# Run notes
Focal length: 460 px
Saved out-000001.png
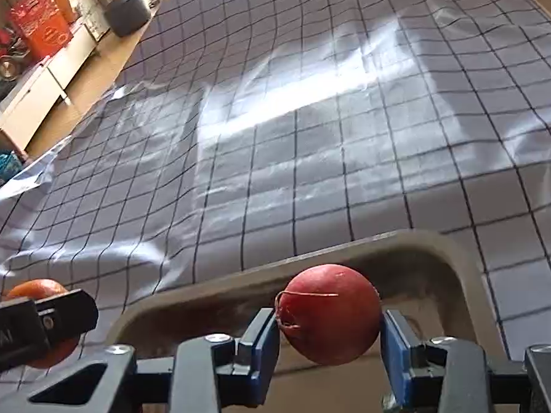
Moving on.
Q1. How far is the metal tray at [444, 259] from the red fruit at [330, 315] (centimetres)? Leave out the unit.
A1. 14.0

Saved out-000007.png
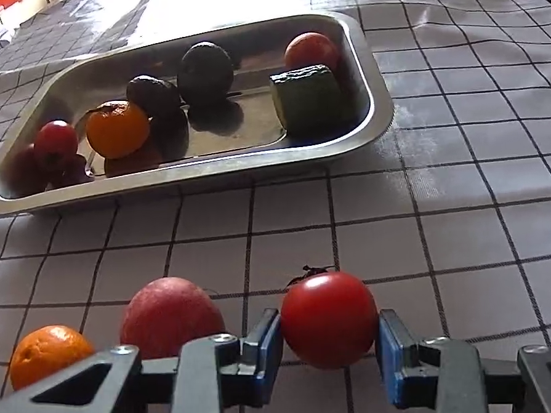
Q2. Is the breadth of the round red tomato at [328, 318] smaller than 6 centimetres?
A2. yep

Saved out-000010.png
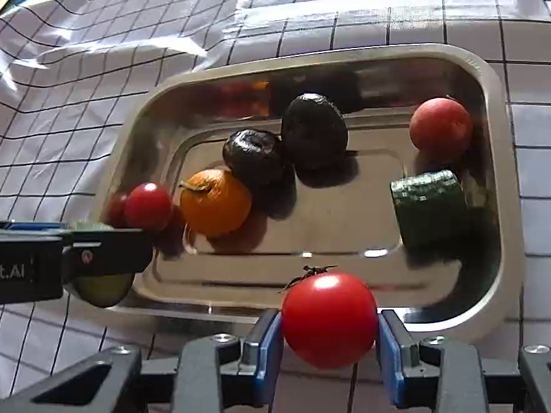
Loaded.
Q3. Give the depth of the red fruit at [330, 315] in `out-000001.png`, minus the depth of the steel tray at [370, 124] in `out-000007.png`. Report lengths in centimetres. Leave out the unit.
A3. -9.5

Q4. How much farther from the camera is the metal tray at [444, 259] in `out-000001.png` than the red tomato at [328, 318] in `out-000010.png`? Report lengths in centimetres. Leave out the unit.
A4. 12.8

